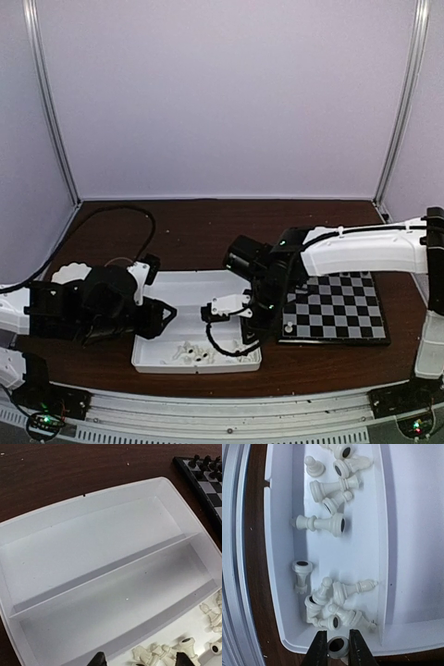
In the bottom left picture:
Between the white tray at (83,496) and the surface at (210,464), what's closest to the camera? The white tray at (83,496).
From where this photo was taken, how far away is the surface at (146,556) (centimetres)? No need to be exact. 23 centimetres.
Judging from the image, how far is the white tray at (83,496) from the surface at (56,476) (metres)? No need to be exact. 0.10 metres.
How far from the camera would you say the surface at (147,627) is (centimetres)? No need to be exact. 21 centimetres.
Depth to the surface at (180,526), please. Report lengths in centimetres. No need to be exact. 28 centimetres.
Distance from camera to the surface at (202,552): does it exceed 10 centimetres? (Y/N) Y.
